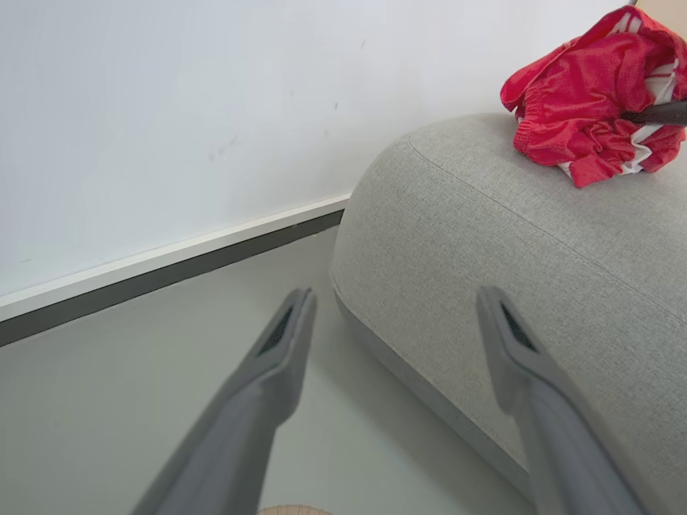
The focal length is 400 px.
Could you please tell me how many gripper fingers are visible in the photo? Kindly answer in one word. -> Two
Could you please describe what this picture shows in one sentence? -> A gripper is held above a grey floor in front of a light-grey upholstered piece of furniture with a crumpled red and white cloth item on top, beside a white wall.
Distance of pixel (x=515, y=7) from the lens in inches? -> 32.9
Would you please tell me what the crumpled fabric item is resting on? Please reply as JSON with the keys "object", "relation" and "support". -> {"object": "crumpled fabric item", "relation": "on", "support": "upholstered seat"}
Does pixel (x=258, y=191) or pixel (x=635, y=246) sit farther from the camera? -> pixel (x=258, y=191)
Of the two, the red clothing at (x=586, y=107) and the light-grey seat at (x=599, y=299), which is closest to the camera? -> light-grey seat
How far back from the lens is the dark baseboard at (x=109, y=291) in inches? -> 22.8
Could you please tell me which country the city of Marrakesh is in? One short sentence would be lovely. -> Marrakesh is in Morocco.
